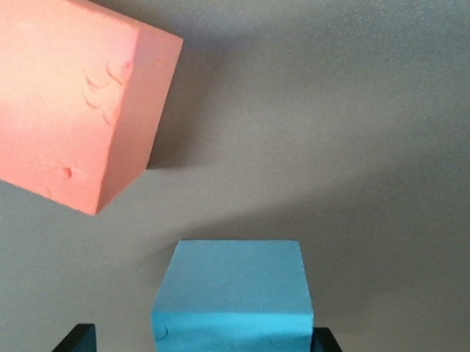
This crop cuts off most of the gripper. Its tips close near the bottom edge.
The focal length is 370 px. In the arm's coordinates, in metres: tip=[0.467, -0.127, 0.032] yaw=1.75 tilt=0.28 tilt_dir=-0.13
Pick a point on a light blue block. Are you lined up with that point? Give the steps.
Light blue block: at (233, 314)
Spot straight below the gripper: (203, 346)
Error right in the picture ≈ 0.015 m
Error up in the picture ≈ 0.032 m
Picture right, in the arm's axes = (cos(yaw), sin(yaw)) = (cos(1.75), sin(1.75)) = (-0.178, 0.984)
Picture up, in the arm's axes = (-sin(yaw), cos(yaw)) = (-0.984, -0.178)
Move = error right · picture right + error up · picture up = 0.015 · (-0.178, 0.984) + 0.032 · (-0.984, -0.178) = (-0.034, 0.009) m
Goal = tip + move = (0.467, -0.127) + (-0.034, 0.009) = (0.433, -0.118) m
Length of the move = √((-0.034)² + 0.009²) = 0.035 m
Lined up (within 0.02 m)? 0.035 ≥ 0.02, so no
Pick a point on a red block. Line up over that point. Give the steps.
Red block: at (51, 82)
Spot straight below the gripper: (203, 346)
Error right in the picture ≈ -0.037 m
Error up in the picture ≈ 0.114 m
Picture right, in the arm's axes = (cos(yaw), sin(yaw)) = (cos(1.75), sin(1.75)) = (-0.178, 0.984)
Picture up, in the arm's axes = (-sin(yaw), cos(yaw)) = (-0.984, -0.178)
Move = error right · picture right + error up · picture up = -0.037 · (-0.178, 0.984) + 0.114 · (-0.984, -0.178) = (-0.106, -0.057) m
Goal = tip + move = (0.467, -0.127) + (-0.106, -0.057) = (0.361, -0.184) m
Length of the move = √((-0.106)² + (-0.057)²) = 0.120 m
Lined up before moving (within 0.02 m)? 0.120 ≥ 0.02, so no
